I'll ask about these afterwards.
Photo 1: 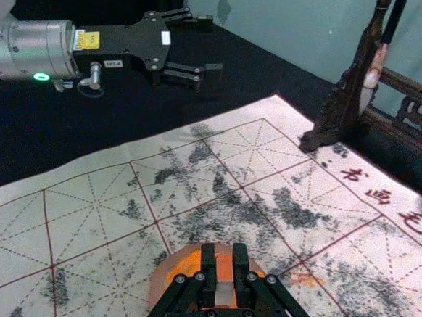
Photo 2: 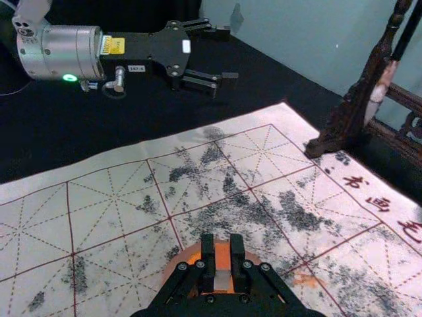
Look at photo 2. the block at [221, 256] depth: 15.5 cm.
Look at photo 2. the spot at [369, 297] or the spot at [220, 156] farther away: The spot at [220, 156].
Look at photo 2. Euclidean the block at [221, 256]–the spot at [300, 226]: 14.0 cm.
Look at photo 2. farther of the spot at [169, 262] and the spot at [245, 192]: The spot at [245, 192].
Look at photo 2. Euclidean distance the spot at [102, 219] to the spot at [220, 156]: 16.2 cm.
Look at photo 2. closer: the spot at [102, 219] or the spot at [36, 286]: The spot at [36, 286].
